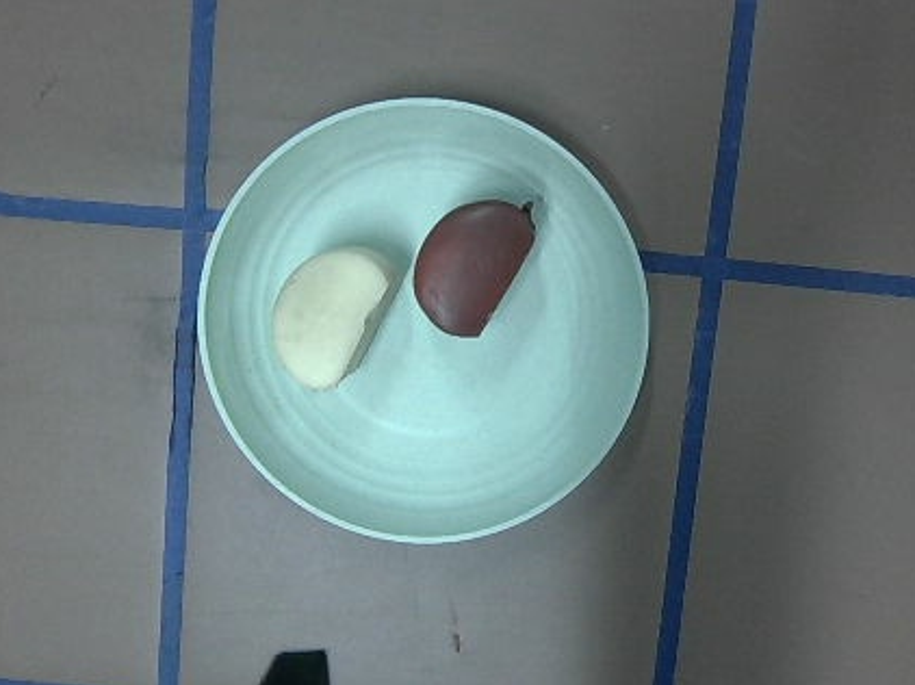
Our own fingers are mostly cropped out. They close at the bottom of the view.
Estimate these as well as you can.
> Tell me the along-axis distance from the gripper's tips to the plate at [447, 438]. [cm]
31.2 cm forward.
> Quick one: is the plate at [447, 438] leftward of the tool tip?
yep
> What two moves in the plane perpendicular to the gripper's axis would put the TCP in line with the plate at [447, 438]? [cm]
6.2 cm left, then 3.6 cm down.
